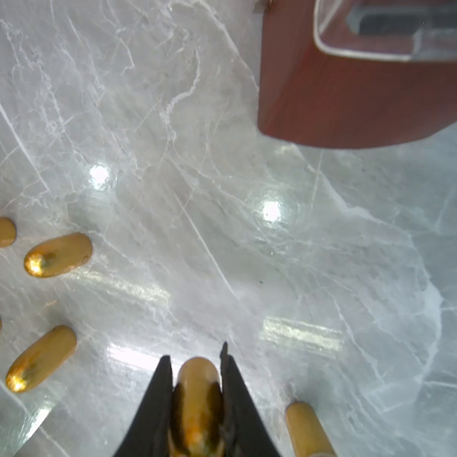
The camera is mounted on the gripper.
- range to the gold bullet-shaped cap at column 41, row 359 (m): 0.13
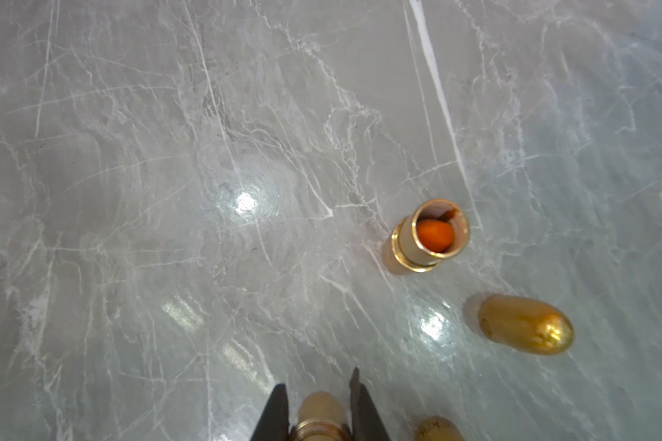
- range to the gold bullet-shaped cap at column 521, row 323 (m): 0.11
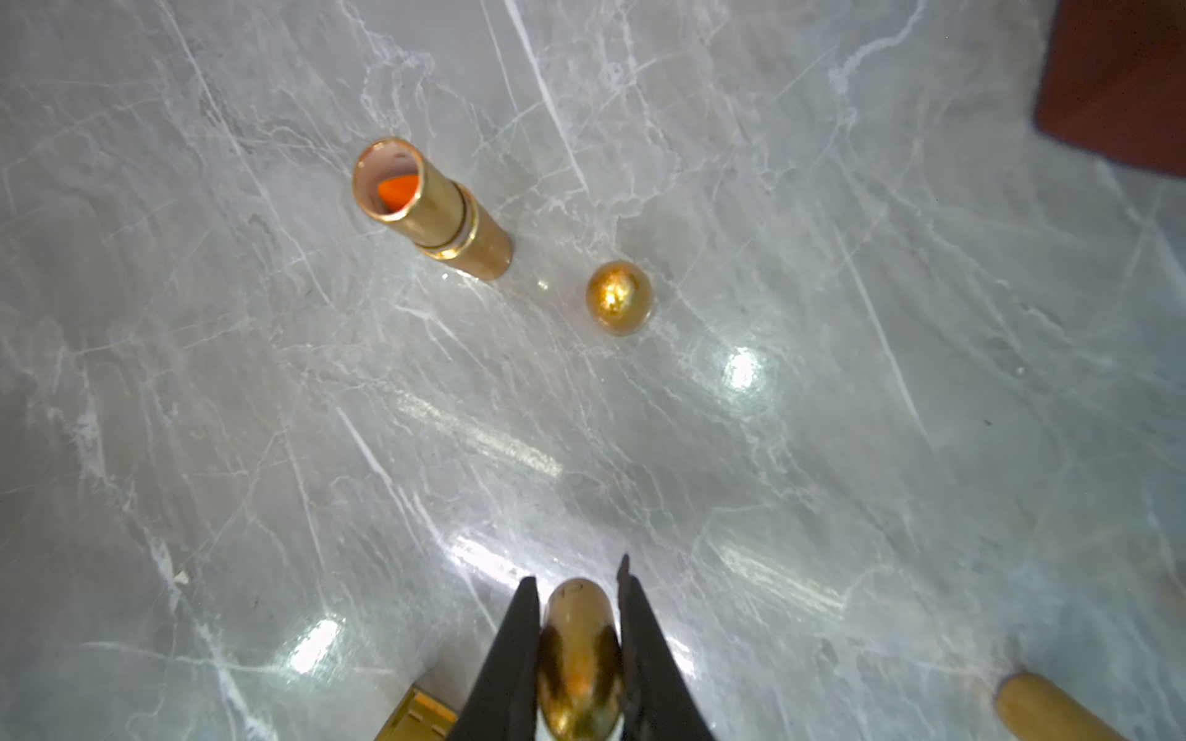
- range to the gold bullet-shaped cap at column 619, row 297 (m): 0.10
